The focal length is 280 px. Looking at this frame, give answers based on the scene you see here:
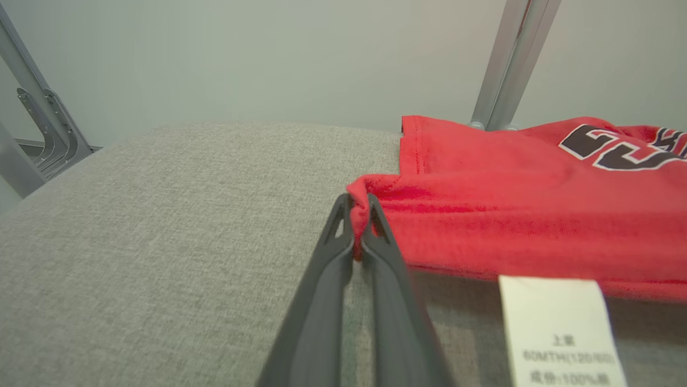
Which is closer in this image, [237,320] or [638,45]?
[237,320]

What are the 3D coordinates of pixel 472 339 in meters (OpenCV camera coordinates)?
(0.049, 0.055, 0.105)

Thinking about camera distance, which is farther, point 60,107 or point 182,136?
point 60,107

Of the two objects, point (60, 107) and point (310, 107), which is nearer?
point (310, 107)

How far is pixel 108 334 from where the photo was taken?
0.364ft

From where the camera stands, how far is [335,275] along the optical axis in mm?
73

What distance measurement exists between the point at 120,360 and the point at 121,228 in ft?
0.26

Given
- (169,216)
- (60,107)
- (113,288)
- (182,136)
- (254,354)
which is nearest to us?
(254,354)

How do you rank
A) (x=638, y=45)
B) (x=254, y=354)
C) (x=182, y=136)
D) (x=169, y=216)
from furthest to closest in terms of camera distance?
(x=638, y=45) > (x=182, y=136) > (x=169, y=216) > (x=254, y=354)

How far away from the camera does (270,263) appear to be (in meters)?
0.13

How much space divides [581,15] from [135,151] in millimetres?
580

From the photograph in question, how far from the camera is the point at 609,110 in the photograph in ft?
1.48

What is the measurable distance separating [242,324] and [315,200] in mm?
76

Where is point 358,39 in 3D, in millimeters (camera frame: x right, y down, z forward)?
(27, -260, 460)

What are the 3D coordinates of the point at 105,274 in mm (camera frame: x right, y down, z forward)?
(-114, 39, 132)

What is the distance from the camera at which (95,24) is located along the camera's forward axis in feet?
1.70

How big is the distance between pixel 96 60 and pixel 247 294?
73.2 centimetres

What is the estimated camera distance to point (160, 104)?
617 millimetres

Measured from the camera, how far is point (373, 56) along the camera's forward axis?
47.5cm

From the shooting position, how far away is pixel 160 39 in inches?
20.37

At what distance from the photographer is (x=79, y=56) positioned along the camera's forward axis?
57.0 cm

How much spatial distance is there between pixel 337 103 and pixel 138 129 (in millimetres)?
505

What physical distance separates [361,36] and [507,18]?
0.22 metres
